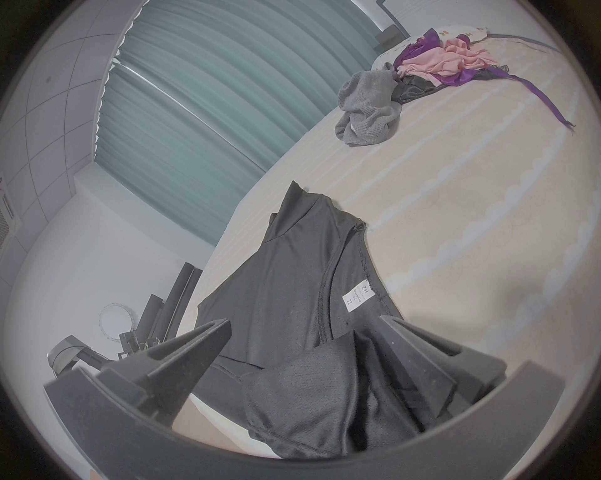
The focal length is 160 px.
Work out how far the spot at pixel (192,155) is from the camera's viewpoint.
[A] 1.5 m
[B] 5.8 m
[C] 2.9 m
A
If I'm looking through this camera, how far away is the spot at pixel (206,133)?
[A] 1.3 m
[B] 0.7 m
A
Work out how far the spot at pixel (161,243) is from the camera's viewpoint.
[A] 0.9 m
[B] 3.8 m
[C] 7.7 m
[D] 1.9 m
D
